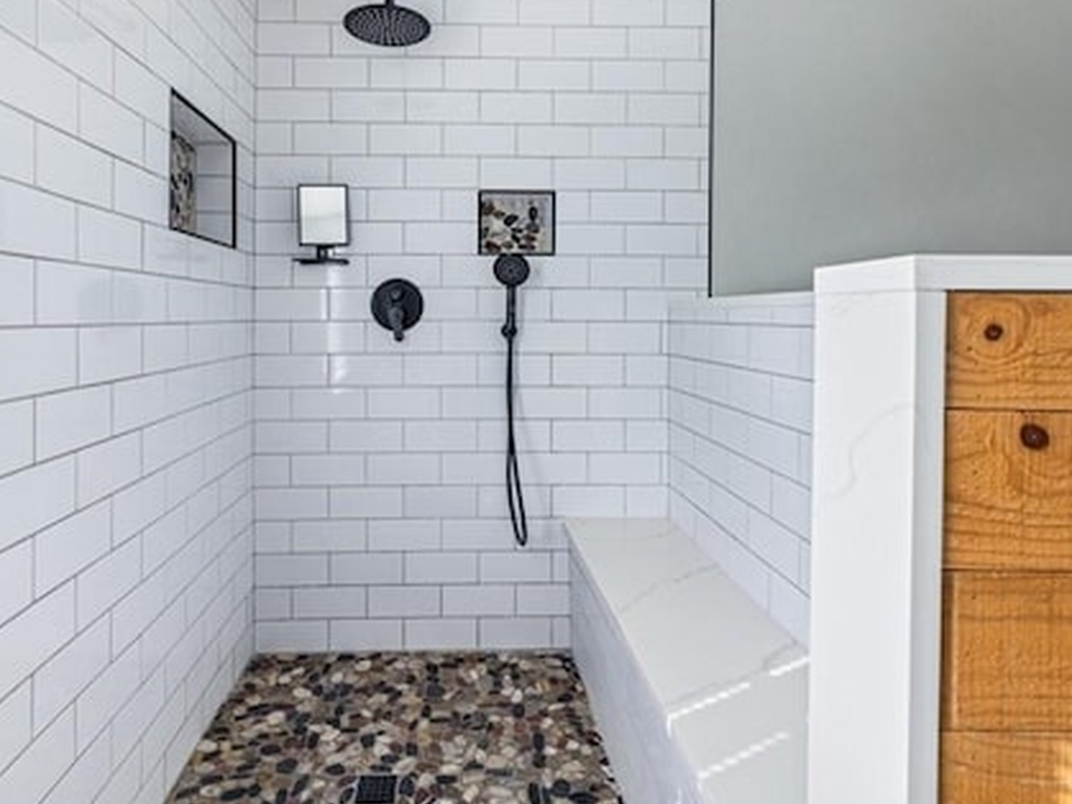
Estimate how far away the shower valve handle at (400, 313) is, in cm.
230.5
